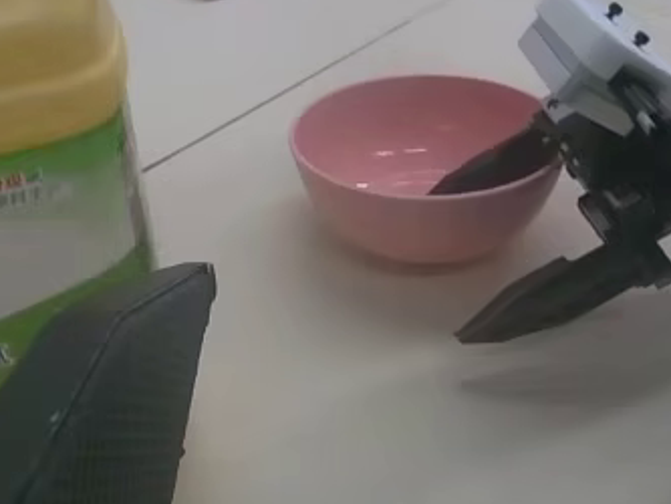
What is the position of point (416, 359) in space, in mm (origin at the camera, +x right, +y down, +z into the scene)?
(32, 43, 315)

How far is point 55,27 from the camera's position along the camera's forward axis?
0.550 feet

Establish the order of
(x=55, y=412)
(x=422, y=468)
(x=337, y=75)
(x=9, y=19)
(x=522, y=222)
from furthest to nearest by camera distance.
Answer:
(x=337, y=75)
(x=522, y=222)
(x=422, y=468)
(x=9, y=19)
(x=55, y=412)

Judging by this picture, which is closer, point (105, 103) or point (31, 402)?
point (31, 402)

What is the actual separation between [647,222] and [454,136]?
0.141 meters

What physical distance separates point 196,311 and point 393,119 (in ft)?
1.070

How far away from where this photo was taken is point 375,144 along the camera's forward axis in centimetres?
40.9

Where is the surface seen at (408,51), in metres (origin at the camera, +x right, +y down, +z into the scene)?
(0.052, -0.143, 0.565)

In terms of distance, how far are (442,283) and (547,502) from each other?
11.9 cm

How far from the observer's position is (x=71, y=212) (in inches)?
7.10

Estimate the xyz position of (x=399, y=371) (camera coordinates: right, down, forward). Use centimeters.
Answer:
(2.5, 4.7, 31.0)

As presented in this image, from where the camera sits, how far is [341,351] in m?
0.320

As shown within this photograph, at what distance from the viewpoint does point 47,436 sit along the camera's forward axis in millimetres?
63

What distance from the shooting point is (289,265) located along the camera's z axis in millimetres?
364

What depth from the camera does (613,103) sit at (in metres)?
0.273

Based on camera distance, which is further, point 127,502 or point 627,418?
point 627,418

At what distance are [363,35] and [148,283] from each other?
1.737ft

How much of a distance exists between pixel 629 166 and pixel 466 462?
124 mm

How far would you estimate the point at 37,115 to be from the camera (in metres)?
0.169

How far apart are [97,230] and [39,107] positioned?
0.100ft

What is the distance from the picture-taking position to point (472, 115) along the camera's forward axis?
0.403 metres

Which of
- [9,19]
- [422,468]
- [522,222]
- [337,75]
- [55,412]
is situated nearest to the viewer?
[55,412]

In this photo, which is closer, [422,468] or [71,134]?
[71,134]
